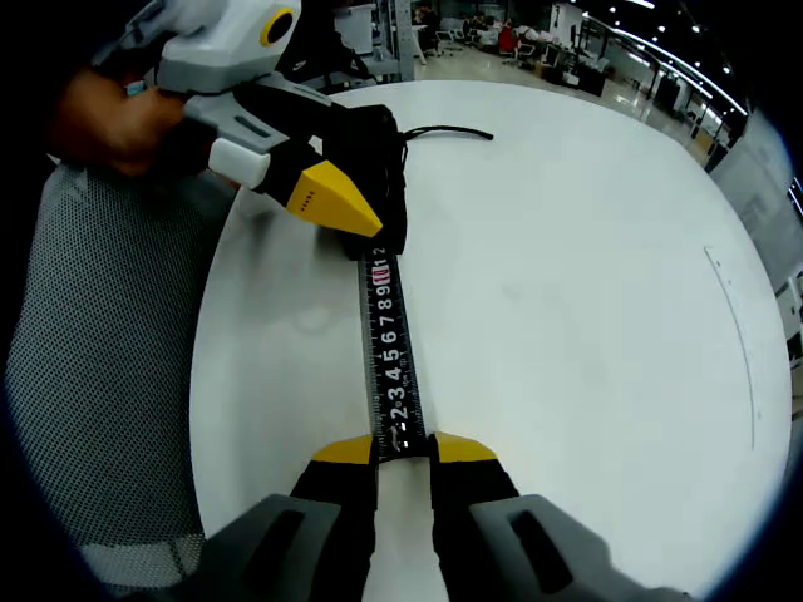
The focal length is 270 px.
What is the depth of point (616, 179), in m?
0.219
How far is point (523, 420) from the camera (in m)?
0.127
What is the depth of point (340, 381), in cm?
14.3
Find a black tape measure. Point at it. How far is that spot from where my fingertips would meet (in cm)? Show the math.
Where the fingertips would meet: pixel (413, 429), depth ≈ 12.5 cm
Black tape measure: pixel (399, 432), depth ≈ 11.5 cm
Ahead = object depth - fingertip depth = 11.5 - 12.5 = -1.0 cm
Right of the fingertips ≈ -0.7 cm
Down from the fingertips ≈ -0.4 cm
Total distance = √(ahead² + right² + down²) = √((-1.0)² + (-0.7)² + (-0.4)²) = 1.3 cm
